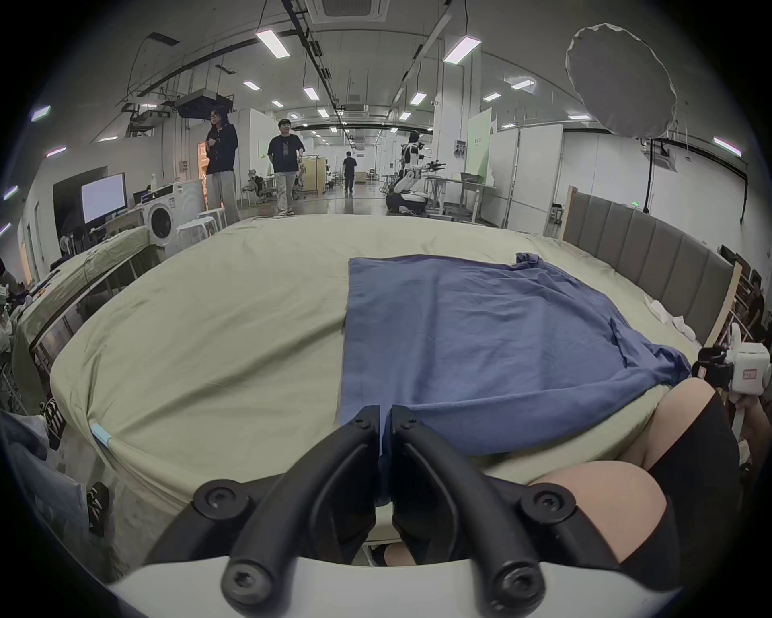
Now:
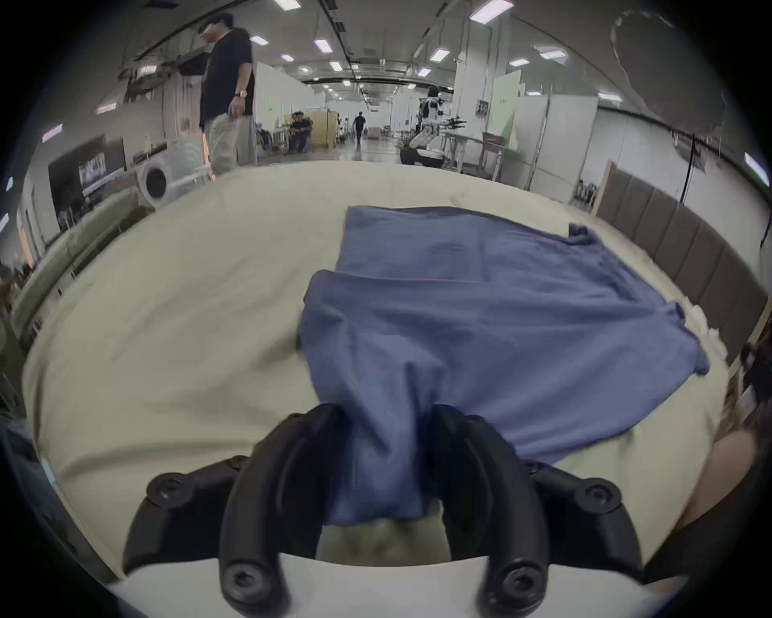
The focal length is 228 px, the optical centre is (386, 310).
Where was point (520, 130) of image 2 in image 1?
[495, 167]
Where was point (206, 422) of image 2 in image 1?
[290, 360]
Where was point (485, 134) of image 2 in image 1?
[463, 174]
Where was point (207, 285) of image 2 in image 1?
[268, 304]
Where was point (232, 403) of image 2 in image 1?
[304, 351]
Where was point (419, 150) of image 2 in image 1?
[403, 194]
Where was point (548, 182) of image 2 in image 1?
[522, 212]
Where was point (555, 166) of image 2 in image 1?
[527, 197]
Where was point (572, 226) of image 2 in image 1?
[518, 255]
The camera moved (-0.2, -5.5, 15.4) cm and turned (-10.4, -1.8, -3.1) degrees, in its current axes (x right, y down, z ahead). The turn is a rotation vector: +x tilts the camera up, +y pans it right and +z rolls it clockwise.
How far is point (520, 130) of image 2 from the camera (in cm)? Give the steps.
Same point in image 1: (495, 167)
Lens distortion: too large to triangulate
Depth by eye ≈ 256.8 cm
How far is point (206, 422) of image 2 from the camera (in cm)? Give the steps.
Same point in image 1: (290, 360)
Lens distortion: too large to triangulate
Depth by eye ≈ 8.9 cm
